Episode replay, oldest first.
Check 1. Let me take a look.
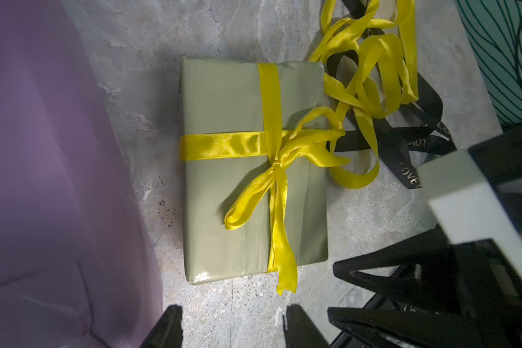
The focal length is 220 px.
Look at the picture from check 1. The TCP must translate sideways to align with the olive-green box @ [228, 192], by 0.004 m left.
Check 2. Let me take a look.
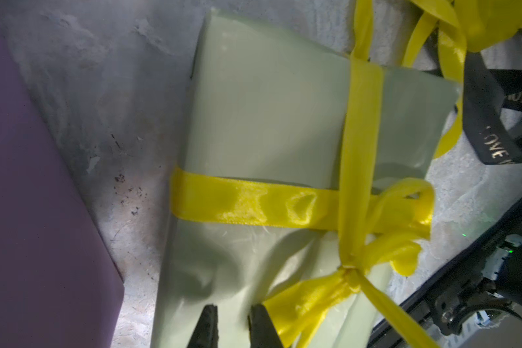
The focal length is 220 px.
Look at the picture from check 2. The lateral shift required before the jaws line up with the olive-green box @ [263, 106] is 0.013 m right.
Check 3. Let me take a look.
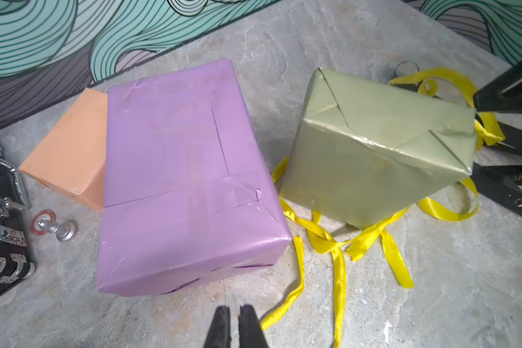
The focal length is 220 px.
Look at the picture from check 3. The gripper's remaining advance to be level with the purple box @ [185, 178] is 0.139 m.
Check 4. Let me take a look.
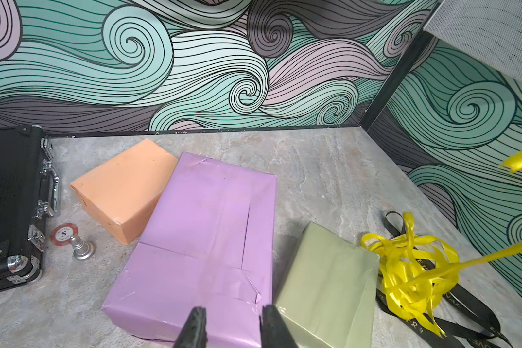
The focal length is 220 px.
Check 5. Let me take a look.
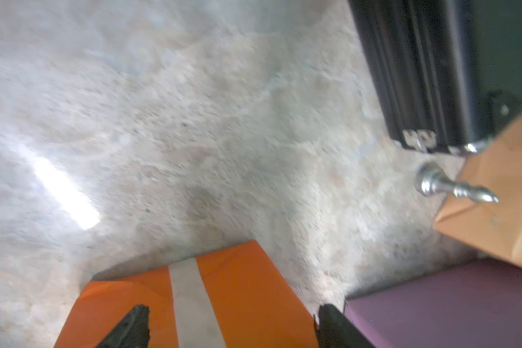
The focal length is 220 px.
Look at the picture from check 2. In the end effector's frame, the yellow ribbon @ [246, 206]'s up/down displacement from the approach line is 0.035 m up.
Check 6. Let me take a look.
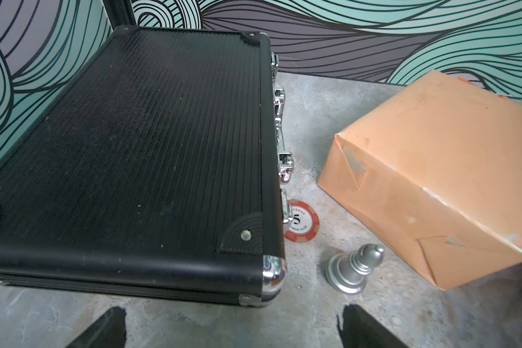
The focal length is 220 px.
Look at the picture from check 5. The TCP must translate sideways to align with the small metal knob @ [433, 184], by 0.195 m right.
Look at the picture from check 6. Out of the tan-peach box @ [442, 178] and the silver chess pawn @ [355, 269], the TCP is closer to the silver chess pawn.
